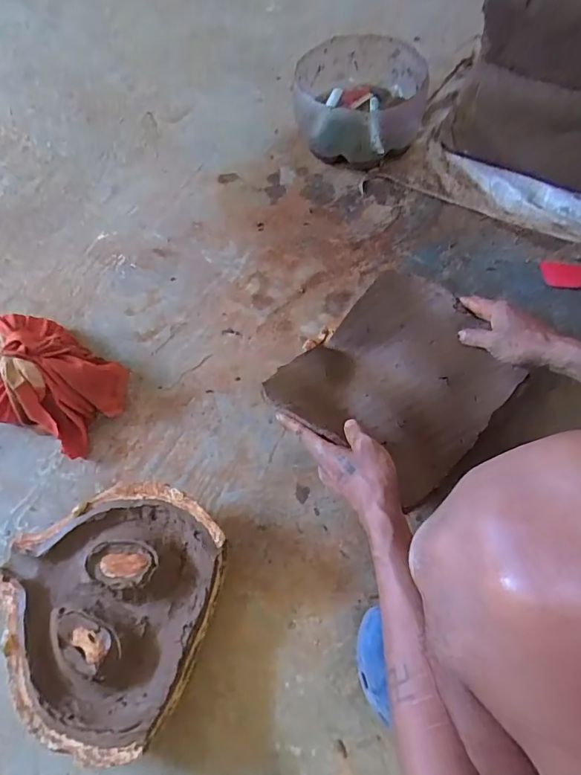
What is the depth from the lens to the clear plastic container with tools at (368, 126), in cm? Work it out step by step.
Opposite edges: (292, 96), (428, 96)
Actual size across the line of sight ~ 25.9 cm
Size in the image = 428 - 292 = 136 px
Focal length ~ 470 px
Depth = focal length * actual size / size in the image = 470 * 25.9 / 136 = 89.5 cm
